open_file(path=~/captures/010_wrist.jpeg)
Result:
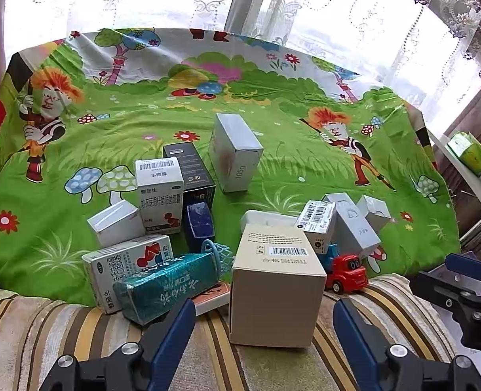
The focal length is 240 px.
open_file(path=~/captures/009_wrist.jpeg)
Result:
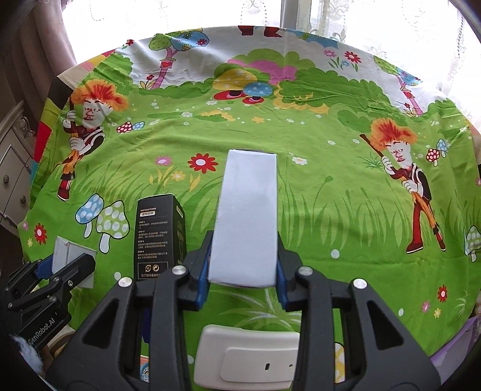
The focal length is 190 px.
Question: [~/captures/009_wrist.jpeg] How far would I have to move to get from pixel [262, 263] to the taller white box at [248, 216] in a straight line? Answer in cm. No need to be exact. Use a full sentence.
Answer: The vector from pixel [262, 263] to the taller white box at [248, 216] has a length of 3 cm.

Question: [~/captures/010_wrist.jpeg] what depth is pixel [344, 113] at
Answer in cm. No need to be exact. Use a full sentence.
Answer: The camera is separated from pixel [344, 113] by 56 cm.

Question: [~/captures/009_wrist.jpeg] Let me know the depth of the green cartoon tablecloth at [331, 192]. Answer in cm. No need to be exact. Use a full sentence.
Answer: The green cartoon tablecloth at [331, 192] has a depth from the camera of 21 cm.

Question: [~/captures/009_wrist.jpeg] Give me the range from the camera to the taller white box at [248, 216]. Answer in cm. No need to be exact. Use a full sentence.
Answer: The taller white box at [248, 216] appears at a camera distance of 10 cm.

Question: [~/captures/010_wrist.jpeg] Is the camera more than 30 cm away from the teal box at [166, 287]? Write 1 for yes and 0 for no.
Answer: 0

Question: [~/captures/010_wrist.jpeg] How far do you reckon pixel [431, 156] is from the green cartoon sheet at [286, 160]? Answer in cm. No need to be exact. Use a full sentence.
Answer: The actual distance between pixel [431, 156] and the green cartoon sheet at [286, 160] is close to 37 cm.

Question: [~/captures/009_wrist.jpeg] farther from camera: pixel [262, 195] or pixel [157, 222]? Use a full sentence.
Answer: Of pixel [262, 195] and pixel [157, 222], the one farther from the camera is pixel [157, 222].

